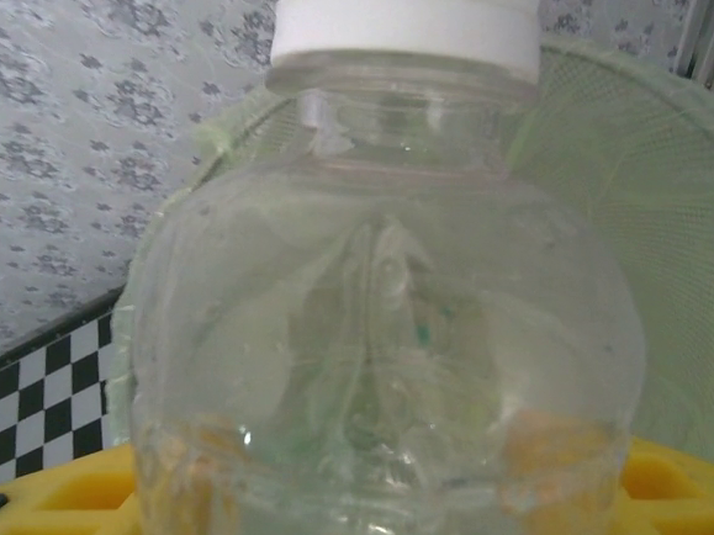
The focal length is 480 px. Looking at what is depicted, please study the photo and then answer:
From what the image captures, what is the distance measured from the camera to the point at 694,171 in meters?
0.174

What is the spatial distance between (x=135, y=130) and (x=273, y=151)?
217 millimetres

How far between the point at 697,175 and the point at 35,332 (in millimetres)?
744

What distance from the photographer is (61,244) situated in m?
0.522

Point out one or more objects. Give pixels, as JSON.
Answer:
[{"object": "clear white-capped bottle", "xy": [386, 330]}]

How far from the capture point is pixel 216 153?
0.808 ft

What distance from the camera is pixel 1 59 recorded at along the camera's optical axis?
335mm

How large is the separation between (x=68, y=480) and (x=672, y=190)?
0.216m

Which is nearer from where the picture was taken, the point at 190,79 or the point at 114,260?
the point at 190,79

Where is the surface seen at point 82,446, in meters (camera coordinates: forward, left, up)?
(0.512, 0.290, -0.190)

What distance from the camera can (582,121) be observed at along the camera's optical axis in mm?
218

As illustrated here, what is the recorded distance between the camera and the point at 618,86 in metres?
0.191

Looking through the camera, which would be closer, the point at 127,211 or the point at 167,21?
the point at 167,21

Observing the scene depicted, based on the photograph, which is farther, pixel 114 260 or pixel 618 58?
pixel 114 260

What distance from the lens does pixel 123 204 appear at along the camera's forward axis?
0.488 m

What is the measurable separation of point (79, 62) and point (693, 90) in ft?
1.251

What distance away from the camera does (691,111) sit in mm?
166

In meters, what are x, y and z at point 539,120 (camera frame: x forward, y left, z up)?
(0.237, -0.091, 0.074)
